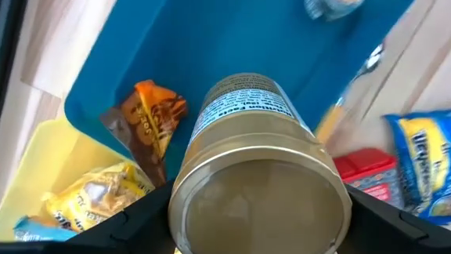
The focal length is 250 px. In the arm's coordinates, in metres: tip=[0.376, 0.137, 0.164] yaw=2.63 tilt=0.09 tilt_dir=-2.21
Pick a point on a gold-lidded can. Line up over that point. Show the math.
Gold-lidded can: at (260, 184)
Spot straight below the gripper: (254, 188)
Error right in the image ≈ -0.002 m
Error up in the image ≈ 0.016 m
Image right, in the arm's axes = (cos(yaw), sin(yaw)) = (cos(2.63), sin(2.63)) = (-0.872, 0.490)
Image up, in the arm's axes = (-sin(yaw), cos(yaw)) = (-0.490, -0.872)
Move = error right × image right + error up × image up = -0.002 × (-0.872, 0.490) + 0.016 × (-0.490, -0.872) = (-0.006, -0.015) m
New position = tip + move = (0.376, 0.137) + (-0.006, -0.015) = (0.370, 0.122) m
Distance to move = √((-0.006)² + (-0.015)²) = 0.016 m
Lined up before the move (within 0.02 m)? 0.016 < 0.02, so yes
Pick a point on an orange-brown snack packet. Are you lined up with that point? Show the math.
Orange-brown snack packet: at (156, 117)
Spot straight below the gripper: (254, 188)
Error right in the image ≈ -0.070 m
Error up in the image ≈ 0.013 m
Image right, in the arm's axes = (cos(yaw), sin(yaw)) = (cos(2.63), sin(2.63)) = (-0.872, 0.490)
Image up, in the arm's axes = (-sin(yaw), cos(yaw)) = (-0.490, -0.872)
Move = error right × image right + error up × image up = -0.070 × (-0.872, 0.490) + 0.013 × (-0.490, -0.872) = (0.055, -0.046) m
New position = tip + move = (0.376, 0.137) + (0.055, -0.046) = (0.431, 0.091) m
Distance to move = √(0.055² + (-0.046)²) = 0.072 m
Lined up (within 0.02 m)? 0.072 ≥ 0.02, so no
